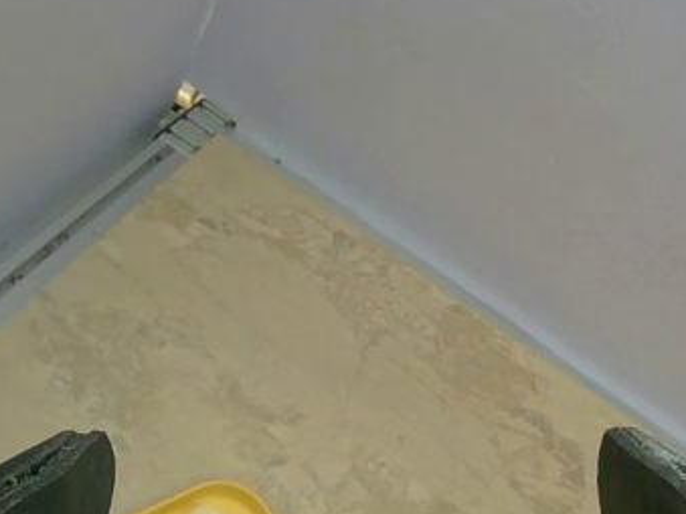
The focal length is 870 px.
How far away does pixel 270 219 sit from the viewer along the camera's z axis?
2.568ft

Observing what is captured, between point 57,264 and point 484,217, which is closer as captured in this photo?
point 57,264

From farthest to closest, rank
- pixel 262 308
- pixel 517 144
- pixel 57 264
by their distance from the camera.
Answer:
1. pixel 517 144
2. pixel 262 308
3. pixel 57 264

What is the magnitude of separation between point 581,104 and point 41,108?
1.367 ft

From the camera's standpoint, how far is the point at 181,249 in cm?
71.2

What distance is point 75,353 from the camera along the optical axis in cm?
60.5

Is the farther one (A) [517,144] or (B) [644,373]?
(B) [644,373]

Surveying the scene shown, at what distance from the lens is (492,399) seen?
753 mm

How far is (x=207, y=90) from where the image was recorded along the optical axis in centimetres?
85.4

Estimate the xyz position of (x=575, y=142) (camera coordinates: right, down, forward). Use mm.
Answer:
(199, -97, 735)

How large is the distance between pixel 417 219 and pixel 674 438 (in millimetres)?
335

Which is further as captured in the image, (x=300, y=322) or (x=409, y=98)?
(x=409, y=98)

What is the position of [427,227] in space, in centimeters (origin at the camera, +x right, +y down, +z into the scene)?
(8.3, -2.7, 83.8)

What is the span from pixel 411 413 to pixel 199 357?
0.179 meters

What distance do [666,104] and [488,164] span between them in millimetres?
163

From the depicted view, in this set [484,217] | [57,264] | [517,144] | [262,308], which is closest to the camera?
[57,264]

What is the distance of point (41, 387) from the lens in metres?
0.577

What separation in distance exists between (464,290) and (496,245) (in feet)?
0.175

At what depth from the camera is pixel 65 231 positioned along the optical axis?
0.704 m

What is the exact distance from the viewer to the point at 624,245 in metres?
0.767

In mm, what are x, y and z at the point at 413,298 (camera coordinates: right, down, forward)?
(66, 39, 798)

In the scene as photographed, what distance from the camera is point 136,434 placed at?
58.3cm

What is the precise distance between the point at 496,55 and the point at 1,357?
0.444 m
